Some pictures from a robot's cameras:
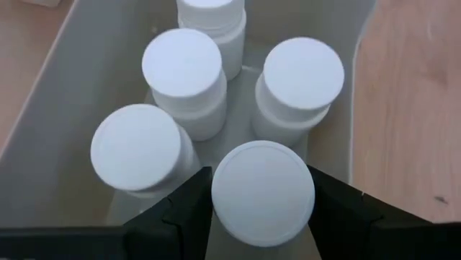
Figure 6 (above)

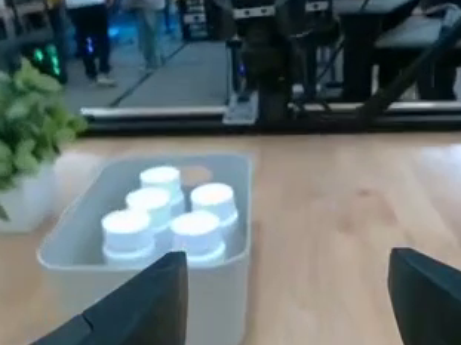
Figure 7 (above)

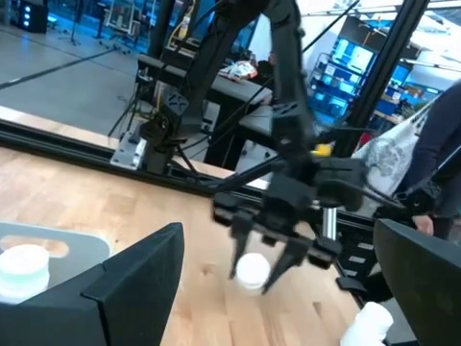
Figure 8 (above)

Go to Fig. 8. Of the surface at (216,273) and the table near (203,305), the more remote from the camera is the surface at (216,273).
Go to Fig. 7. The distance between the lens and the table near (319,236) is 468 mm.
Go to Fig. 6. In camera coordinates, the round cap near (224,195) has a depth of 80 mm.
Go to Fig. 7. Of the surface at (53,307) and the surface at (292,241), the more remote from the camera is the surface at (292,241).
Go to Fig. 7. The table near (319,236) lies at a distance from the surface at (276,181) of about 139 mm.
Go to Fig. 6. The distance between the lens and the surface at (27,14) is 199 mm.
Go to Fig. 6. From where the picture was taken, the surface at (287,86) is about 101 mm away.
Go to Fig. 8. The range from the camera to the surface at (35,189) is 480 mm.
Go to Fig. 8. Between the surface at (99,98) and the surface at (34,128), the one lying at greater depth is the surface at (99,98).
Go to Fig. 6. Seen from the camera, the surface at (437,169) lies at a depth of 163 mm.
